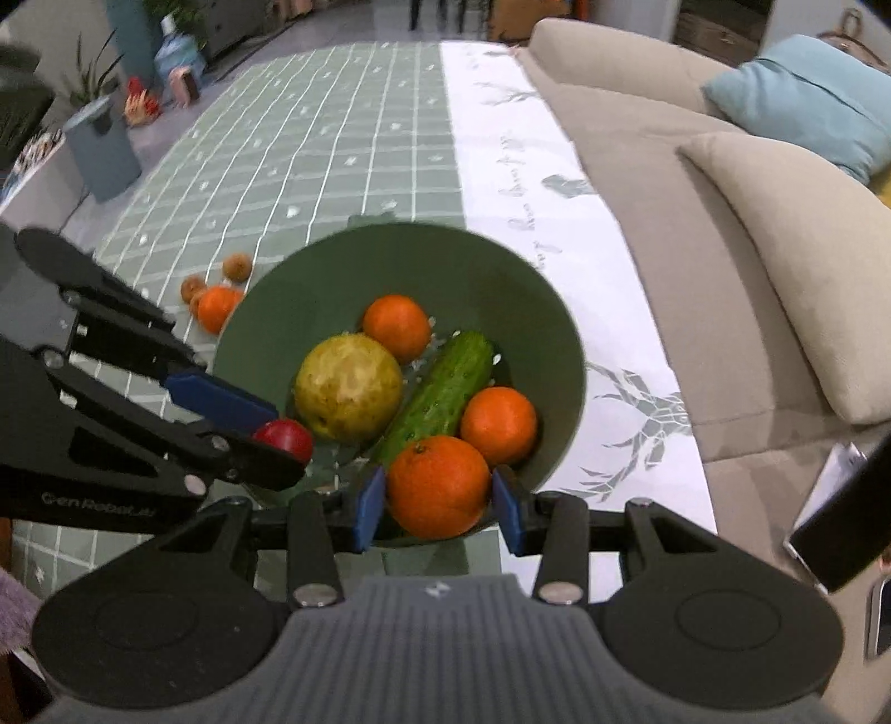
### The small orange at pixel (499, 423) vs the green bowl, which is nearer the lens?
small orange

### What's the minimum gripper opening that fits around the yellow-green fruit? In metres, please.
0.059

